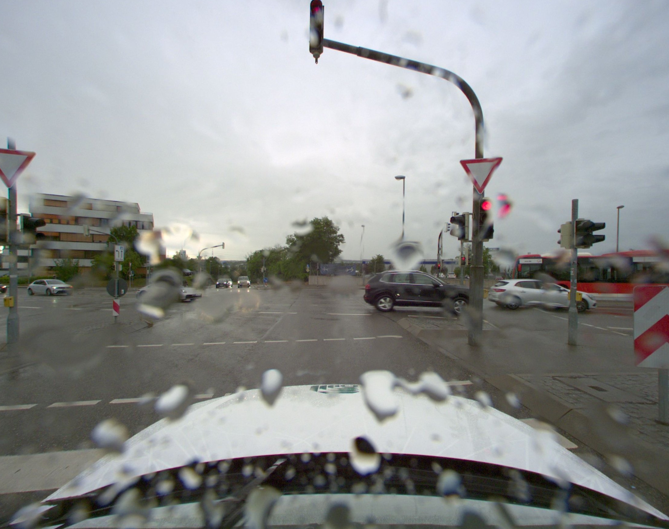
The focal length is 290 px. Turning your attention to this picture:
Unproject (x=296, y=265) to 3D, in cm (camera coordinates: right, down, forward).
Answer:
(-816, 33, 6293)

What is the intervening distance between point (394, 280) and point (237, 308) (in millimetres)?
7401

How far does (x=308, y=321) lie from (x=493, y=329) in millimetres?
5311

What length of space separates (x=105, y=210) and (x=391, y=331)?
229ft

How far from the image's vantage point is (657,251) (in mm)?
17912

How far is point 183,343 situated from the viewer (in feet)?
21.7

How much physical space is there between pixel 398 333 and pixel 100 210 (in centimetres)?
7013

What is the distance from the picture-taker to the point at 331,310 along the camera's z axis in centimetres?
1251

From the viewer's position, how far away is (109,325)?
8.52m

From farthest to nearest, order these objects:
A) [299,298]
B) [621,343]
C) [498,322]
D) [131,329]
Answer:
1. [299,298]
2. [498,322]
3. [131,329]
4. [621,343]

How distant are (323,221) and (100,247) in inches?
1777

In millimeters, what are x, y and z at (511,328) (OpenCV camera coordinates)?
(5160, 1837, 8630)

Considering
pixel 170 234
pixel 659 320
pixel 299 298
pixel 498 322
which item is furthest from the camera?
pixel 170 234

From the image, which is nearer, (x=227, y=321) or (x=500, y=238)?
(x=500, y=238)

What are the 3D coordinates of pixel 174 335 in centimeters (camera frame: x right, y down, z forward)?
(-429, 187, 776)

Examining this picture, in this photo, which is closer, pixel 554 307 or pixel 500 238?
pixel 554 307

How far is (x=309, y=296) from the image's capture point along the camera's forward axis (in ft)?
69.3

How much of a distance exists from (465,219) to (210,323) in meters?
8.00

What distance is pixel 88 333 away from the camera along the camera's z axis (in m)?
8.29

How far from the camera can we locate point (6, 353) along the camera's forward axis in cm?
592

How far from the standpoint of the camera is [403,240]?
65.7ft

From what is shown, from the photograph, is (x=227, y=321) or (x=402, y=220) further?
(x=402, y=220)

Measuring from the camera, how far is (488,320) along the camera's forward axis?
9.91 m
